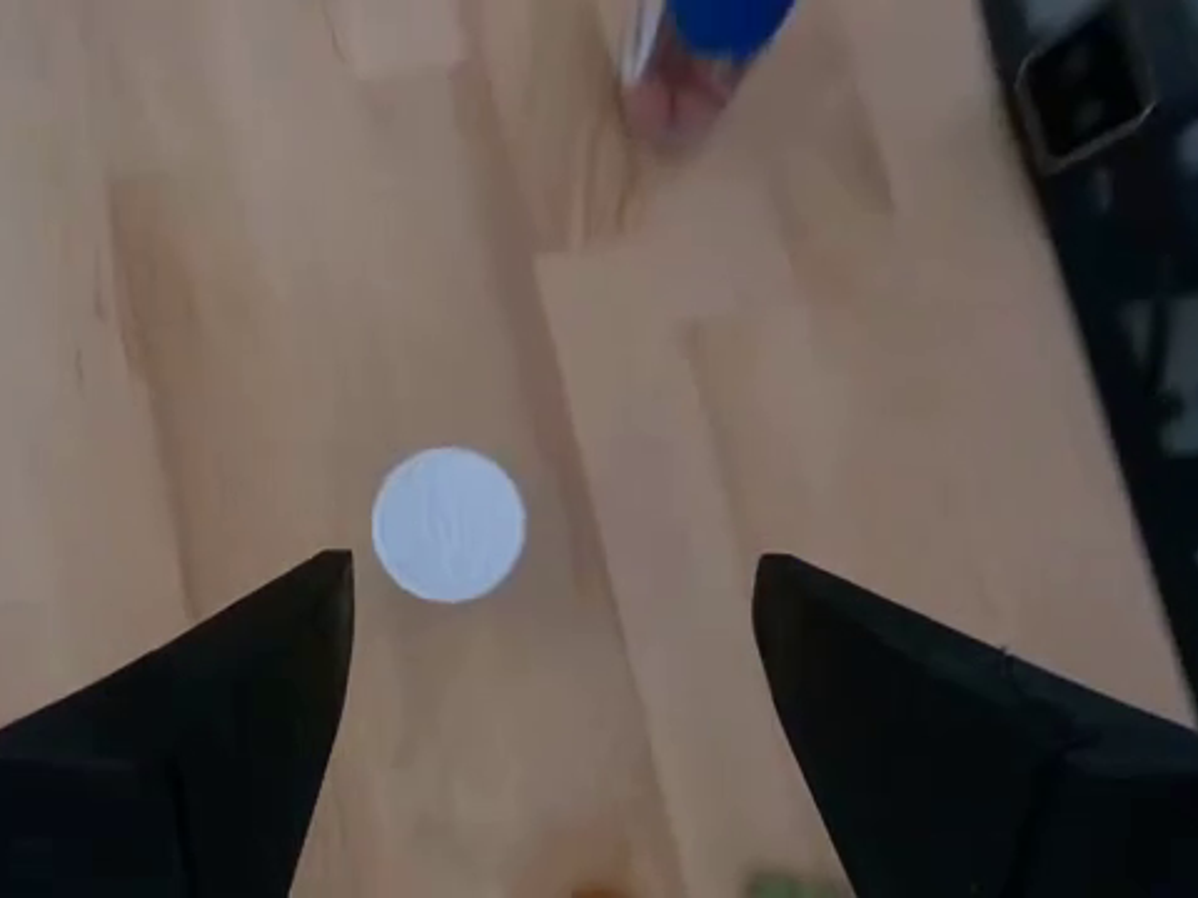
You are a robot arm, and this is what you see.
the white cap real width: 3.7 centimetres
